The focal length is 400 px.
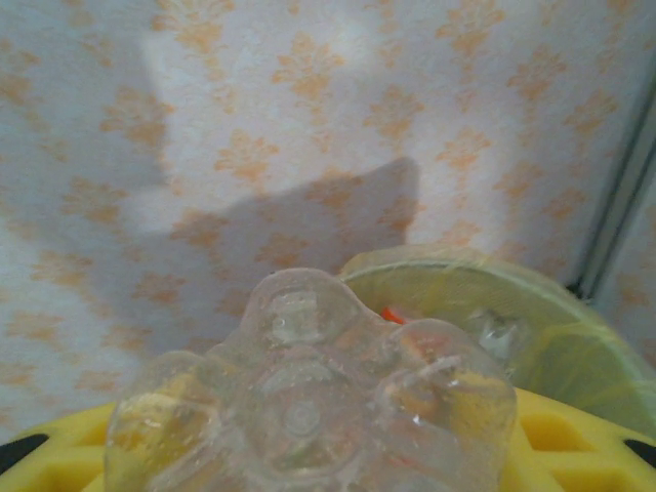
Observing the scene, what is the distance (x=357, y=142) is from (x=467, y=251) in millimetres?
147

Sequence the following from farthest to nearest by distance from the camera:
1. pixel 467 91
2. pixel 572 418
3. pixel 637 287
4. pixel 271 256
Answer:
pixel 637 287 > pixel 271 256 > pixel 467 91 > pixel 572 418

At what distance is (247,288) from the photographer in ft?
1.563

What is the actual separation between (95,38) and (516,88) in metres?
0.359

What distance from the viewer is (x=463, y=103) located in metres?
0.381

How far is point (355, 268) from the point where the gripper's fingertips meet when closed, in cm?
23.7

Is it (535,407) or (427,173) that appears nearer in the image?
(535,407)

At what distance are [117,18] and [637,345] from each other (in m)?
0.714

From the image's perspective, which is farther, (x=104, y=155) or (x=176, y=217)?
(x=176, y=217)

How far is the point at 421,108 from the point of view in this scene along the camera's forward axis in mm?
375

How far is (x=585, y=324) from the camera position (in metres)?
0.260

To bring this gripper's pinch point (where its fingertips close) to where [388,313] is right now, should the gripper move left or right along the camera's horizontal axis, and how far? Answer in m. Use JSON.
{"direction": "right", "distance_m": 0.046}

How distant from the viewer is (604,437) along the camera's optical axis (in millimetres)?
64

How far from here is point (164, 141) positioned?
1.116 ft

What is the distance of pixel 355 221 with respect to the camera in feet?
1.468

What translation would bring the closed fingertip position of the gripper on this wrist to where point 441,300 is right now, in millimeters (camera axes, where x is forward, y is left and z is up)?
(250, -93, -15)

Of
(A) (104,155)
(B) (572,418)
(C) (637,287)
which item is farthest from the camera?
(C) (637,287)

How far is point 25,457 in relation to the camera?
0.061 m

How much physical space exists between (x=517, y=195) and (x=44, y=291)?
1.757 feet

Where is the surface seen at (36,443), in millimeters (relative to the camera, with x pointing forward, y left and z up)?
(64, 48, -32)

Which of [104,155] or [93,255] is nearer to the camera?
[104,155]

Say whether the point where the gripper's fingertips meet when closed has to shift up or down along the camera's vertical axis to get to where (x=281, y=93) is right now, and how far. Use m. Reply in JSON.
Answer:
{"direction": "up", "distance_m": 0.161}

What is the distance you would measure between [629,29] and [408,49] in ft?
0.715

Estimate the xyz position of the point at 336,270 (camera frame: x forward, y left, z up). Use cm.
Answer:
(49.0, -0.6, -3.3)

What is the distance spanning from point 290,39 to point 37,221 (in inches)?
10.94

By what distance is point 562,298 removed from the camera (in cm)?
27.6

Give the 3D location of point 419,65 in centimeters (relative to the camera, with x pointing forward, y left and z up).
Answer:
(34.7, -7.6, 15.4)
